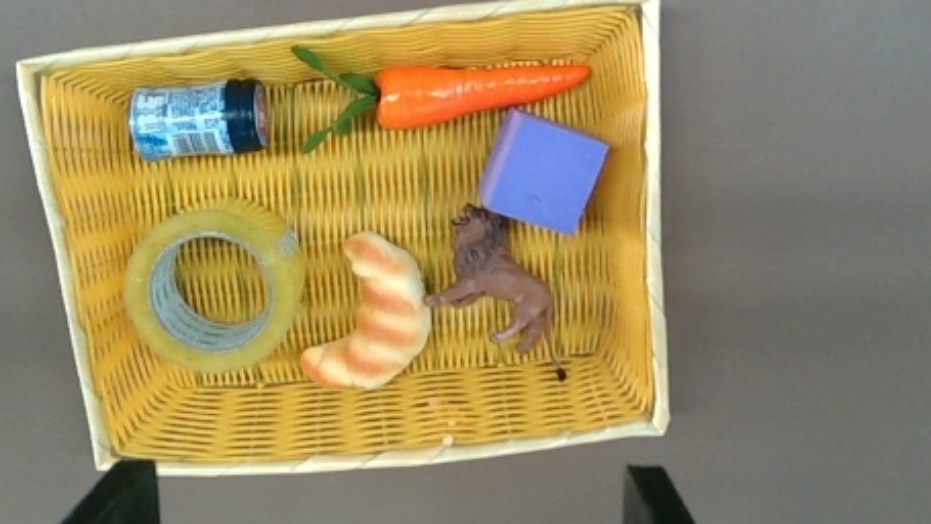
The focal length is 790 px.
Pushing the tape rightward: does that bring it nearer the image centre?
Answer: Yes
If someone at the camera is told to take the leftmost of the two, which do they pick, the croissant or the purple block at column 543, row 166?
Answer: The croissant
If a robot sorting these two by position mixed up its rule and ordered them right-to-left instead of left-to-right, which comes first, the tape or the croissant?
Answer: The croissant
